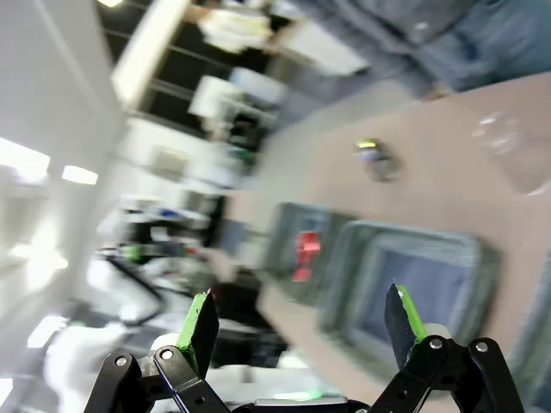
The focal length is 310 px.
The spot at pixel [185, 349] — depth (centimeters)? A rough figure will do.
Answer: 10
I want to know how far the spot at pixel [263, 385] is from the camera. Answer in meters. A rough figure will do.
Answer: 0.80
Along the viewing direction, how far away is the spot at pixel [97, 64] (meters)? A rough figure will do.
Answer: 3.12
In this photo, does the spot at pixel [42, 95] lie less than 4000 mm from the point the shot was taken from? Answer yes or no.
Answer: yes
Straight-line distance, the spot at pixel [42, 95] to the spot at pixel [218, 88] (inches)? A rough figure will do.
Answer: 111
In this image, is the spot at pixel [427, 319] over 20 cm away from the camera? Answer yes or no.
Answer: yes
